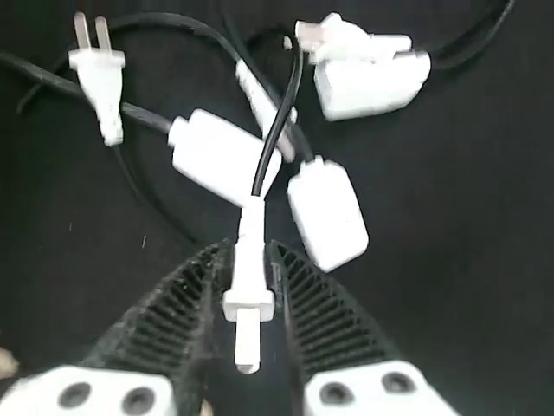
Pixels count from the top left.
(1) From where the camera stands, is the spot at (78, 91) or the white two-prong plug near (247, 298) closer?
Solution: the white two-prong plug near (247, 298)
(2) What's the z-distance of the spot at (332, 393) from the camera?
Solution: about 3.1 in
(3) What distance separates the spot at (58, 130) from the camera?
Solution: about 7.7 in
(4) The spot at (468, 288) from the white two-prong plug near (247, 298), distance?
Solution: about 7.4 in
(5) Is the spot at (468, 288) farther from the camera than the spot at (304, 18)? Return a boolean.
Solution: true
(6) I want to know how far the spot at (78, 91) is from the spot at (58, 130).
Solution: about 0.9 in
